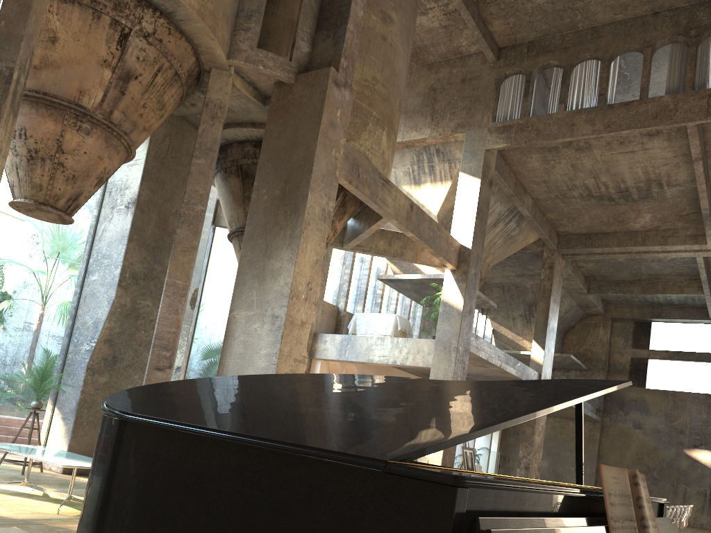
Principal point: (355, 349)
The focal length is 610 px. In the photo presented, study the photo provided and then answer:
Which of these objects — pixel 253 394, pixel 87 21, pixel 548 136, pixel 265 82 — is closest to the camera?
pixel 253 394

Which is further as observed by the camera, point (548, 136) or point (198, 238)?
point (548, 136)

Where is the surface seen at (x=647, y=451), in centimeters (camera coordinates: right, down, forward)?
(1284, 451, 2683)

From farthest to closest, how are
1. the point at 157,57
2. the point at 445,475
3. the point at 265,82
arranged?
the point at 265,82
the point at 157,57
the point at 445,475

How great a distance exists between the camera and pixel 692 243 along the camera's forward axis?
18.8m

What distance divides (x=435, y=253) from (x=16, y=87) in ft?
29.8

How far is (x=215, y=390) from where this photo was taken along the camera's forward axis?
163cm

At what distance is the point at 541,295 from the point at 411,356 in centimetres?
784

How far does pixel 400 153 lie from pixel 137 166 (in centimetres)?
853

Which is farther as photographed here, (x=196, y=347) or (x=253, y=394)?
(x=196, y=347)

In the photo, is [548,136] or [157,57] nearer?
[157,57]

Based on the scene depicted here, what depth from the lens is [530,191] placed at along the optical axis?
18.2m

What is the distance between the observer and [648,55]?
13.3 metres

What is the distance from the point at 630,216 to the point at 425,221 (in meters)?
8.95

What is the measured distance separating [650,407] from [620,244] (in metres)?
10.3

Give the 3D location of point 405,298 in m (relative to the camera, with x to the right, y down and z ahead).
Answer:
(1.76, -1.78, 21.67)

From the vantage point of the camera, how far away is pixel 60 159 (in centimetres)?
801

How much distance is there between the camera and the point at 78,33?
7542mm

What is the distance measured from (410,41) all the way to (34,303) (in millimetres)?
38421

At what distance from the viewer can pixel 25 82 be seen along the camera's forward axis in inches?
265

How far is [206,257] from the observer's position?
14246 millimetres

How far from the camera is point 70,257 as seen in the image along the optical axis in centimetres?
4265

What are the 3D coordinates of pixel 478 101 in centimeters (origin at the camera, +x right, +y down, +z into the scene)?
(311, -625, 1541)
